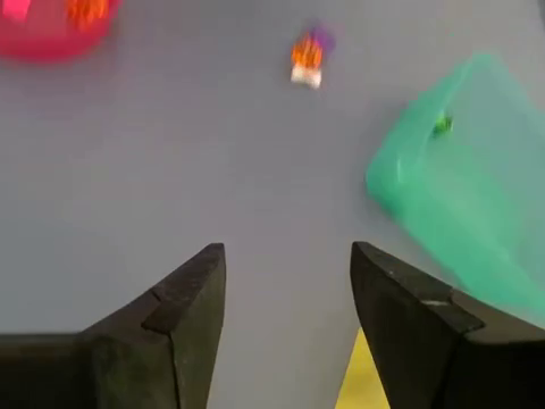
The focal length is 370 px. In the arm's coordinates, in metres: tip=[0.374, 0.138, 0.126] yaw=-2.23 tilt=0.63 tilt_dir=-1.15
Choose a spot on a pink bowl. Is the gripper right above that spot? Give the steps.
Pink bowl: pixel (41, 39)
Going straight down, the gripper lands at: (201, 268)
Error right in the image: about -0.100 m
Error up in the image: about 0.127 m
Image right, in the arm's axes = (cos(yaw), sin(yaw)) = (cos(-2.23), sin(-2.23)) = (-0.612, -0.790)
Image up, in the arm's axes = (-sin(yaw), cos(yaw)) = (0.790, -0.612)
Move = error right * image right + error up * image up = -0.100 * (-0.612, -0.790) + 0.127 * (0.790, -0.612) = (0.162, 0.001) m
Goal = tip + move = (0.374, 0.138) + (0.162, 0.001) = (0.536, 0.139) m
Distance to move = sqrt(0.162^2 + 0.001^2) = 0.162 m
Lined up (within 0.02 m)? 0.162 >= 0.02, so no
